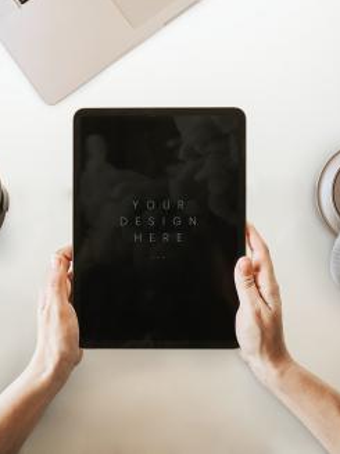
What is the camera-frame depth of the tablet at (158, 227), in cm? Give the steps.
Opposite edges: (158, 108), (158, 348)
Physical size parallel to the image plane ≈ 30.6 cm
Size in the image = 348 - 108 = 240 px
Focal length ≈ 520 px
Distance = focal length · physical size / size in the image = 520 · 30.6 / 240 = 66.3 cm
